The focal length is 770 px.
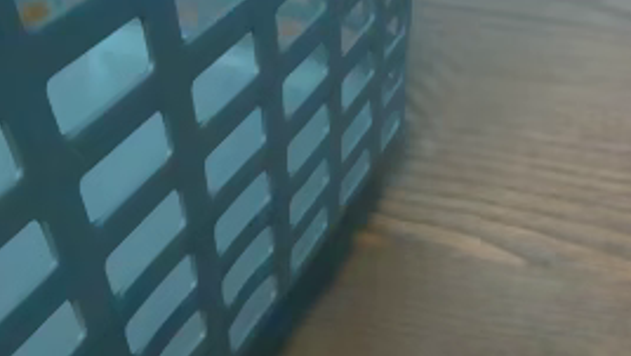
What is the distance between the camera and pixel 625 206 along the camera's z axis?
0.335 m

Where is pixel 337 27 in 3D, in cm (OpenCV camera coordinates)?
(0.7, -4.7, 23.7)

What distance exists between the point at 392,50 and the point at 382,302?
102 millimetres

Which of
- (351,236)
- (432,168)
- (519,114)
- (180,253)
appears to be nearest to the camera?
(180,253)

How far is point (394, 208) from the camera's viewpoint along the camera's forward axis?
0.354 m

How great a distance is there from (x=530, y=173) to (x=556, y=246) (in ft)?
0.162

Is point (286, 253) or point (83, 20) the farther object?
point (286, 253)

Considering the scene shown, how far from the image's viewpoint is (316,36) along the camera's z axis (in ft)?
0.741

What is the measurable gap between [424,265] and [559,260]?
5.7 centimetres

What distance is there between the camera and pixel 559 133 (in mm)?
382

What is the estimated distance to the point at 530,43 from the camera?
0.452m

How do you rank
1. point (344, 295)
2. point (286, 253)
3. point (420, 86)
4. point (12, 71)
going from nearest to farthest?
point (12, 71) → point (286, 253) → point (344, 295) → point (420, 86)

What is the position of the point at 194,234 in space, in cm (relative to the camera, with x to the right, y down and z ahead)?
(-3.0, 1.4, 19.8)

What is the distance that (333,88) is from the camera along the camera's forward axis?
24.9cm

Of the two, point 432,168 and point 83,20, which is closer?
point 83,20

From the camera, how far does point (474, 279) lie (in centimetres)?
31.4

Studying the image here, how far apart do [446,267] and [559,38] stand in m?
0.201

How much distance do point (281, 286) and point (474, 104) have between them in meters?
0.191

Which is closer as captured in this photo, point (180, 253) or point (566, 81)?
point (180, 253)

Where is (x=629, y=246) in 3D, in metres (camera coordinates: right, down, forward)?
(0.135, 0.029, 0.316)

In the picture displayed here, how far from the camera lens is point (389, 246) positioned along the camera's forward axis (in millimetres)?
336

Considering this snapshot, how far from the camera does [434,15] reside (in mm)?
491
